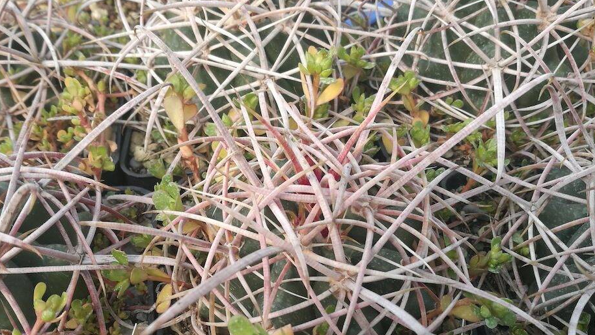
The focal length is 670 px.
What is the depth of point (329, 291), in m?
0.189
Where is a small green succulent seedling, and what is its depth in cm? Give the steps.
Location: (131, 274)
Edges: (103, 270), (170, 279)
Apparent size = √((170 − 103)² + (279 − 270)²) = 68 px
Physical size ≈ 2.1 cm
Distance from the camera = focal length × physical size / apparent size = 670 × 2.1 / 68 = 20.7 cm
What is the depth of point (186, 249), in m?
0.211
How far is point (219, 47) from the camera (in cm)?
25.5
